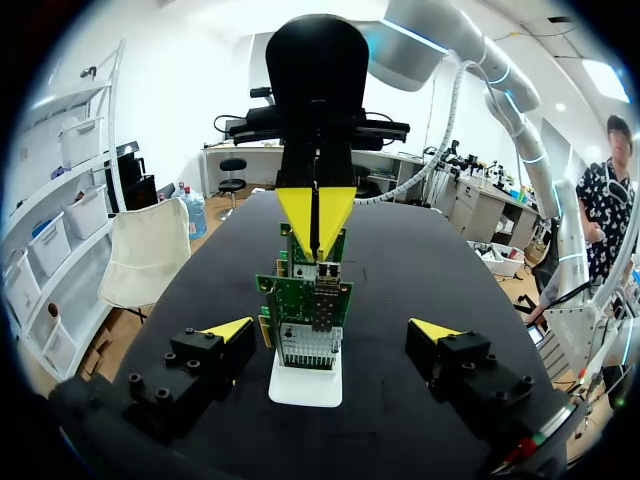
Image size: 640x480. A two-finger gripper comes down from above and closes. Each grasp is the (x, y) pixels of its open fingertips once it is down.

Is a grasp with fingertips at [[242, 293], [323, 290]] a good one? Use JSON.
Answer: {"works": false, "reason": "finger_hits_object"}

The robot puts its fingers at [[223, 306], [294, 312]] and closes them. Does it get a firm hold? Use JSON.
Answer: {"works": false, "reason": "finger_hits_object"}

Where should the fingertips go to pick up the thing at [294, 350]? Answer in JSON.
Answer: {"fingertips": [[249, 300], [359, 295]]}

